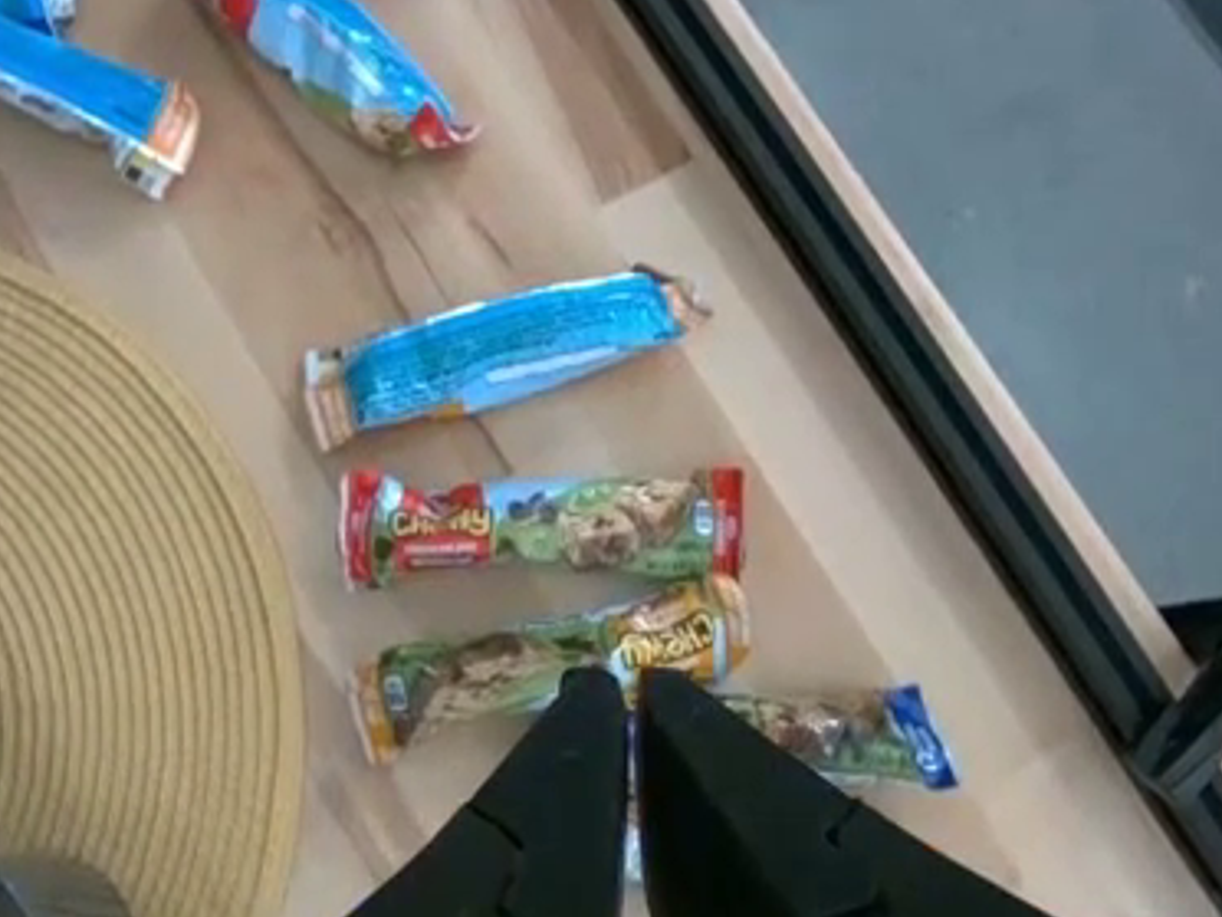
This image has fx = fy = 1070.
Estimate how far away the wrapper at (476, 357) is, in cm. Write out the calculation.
Real span: about 13.6 cm
Opposite edges: (309, 405), (697, 294)
Span in the image = sqrt((697 - 309)^2 + (405 - 294)^2) = 404 px
Distance from the camera = focal length * real span / span in the image = 1070 * 13.6 / 404 = 36.0 cm
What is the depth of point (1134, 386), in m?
1.299
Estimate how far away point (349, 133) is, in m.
0.382
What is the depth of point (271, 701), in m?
0.348
